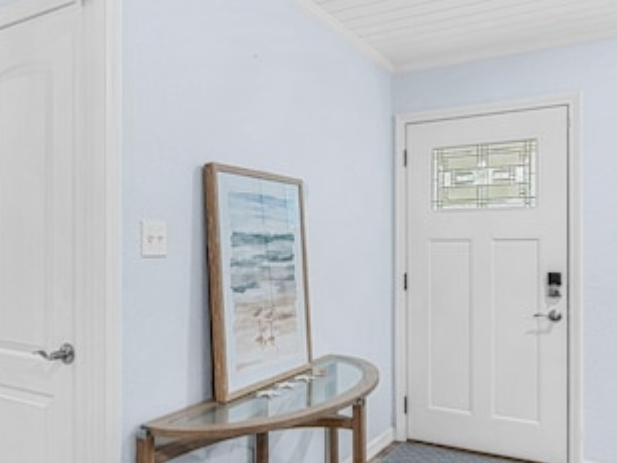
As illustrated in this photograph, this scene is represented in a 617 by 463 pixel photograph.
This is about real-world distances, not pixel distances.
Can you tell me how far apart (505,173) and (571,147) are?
0.36 m

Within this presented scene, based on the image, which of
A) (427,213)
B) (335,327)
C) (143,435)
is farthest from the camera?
(427,213)

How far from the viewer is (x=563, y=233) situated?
351cm

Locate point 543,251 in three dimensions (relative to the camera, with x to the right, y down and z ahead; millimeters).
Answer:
(1288, 117, 3557)

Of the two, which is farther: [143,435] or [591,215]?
[591,215]

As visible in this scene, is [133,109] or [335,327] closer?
[133,109]

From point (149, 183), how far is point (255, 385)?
90 cm

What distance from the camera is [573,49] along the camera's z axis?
11.6ft

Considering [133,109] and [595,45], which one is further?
[595,45]

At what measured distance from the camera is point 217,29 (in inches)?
90.9

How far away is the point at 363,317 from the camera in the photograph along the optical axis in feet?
11.6

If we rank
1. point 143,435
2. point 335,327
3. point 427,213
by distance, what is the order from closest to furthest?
point 143,435
point 335,327
point 427,213

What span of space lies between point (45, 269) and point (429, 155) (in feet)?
8.43

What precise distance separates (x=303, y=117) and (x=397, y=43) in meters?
1.00

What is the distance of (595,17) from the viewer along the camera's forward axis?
326cm

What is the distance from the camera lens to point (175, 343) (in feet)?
6.68

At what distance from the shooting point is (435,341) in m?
3.83

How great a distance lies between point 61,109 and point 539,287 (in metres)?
2.73

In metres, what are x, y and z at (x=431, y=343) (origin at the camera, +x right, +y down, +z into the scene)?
(0.74, 0.69, 3.84)

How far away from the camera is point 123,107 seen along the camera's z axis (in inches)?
72.2

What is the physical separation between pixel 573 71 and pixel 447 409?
6.73 ft

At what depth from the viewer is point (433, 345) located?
383 centimetres

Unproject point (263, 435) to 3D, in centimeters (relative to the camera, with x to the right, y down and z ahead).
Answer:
(-19, 83, 244)
